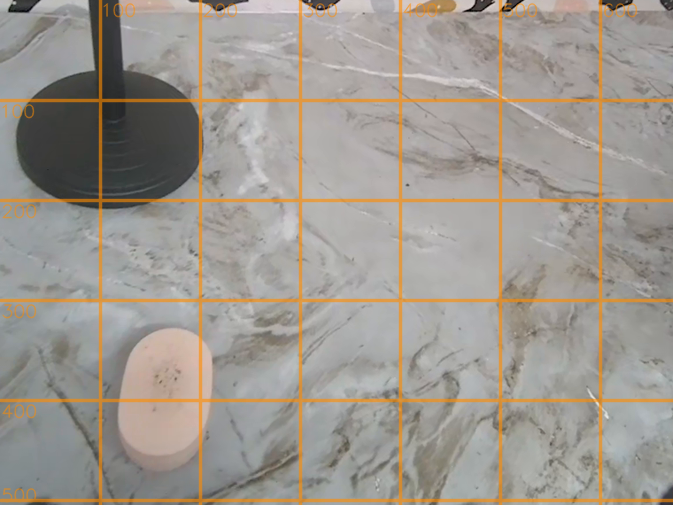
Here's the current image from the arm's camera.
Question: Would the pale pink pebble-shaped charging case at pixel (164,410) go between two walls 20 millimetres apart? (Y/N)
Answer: N

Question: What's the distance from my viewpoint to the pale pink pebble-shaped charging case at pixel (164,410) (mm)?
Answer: The pale pink pebble-shaped charging case at pixel (164,410) appears at a camera distance of 266 millimetres.

